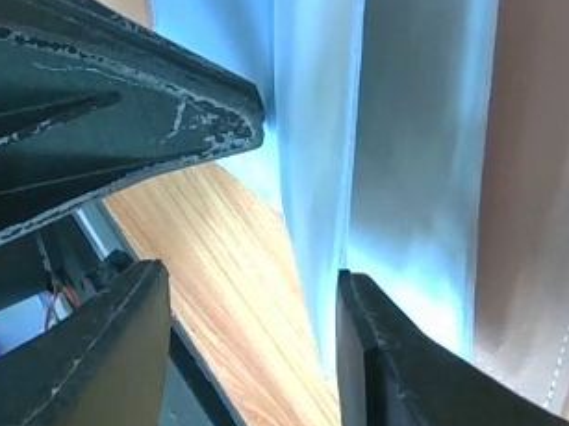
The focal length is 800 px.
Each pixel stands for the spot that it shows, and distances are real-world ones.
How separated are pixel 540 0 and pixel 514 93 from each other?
0.060 ft

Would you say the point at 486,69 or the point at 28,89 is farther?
the point at 28,89

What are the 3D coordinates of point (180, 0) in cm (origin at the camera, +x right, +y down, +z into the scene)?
(-2.9, -5.8, 21.7)

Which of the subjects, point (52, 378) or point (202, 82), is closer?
point (52, 378)

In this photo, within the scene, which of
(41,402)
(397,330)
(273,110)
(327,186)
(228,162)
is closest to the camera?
(41,402)

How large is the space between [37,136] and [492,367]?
0.114m

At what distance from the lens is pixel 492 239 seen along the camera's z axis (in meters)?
0.161

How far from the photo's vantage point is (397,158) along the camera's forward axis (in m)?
0.168

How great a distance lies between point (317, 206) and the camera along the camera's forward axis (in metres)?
0.174

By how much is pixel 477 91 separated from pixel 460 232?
3.0 cm

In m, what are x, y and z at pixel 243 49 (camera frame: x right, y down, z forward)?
(-0.010, -0.041, 0.198)

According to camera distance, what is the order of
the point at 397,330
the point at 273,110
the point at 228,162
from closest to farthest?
1. the point at 397,330
2. the point at 273,110
3. the point at 228,162

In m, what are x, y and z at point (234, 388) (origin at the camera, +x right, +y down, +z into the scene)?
(-0.019, 0.068, 0.312)

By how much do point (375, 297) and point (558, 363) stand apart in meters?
0.056

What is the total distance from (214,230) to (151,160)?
0.085 metres

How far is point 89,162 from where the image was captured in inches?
7.38

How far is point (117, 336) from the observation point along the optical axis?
0.355 feet

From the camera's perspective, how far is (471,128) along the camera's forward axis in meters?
0.147

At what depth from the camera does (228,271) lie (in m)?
0.274

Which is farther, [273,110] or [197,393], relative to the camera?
[197,393]

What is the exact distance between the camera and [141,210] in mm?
320

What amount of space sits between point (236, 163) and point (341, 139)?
86mm

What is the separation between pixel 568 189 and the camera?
0.140 meters
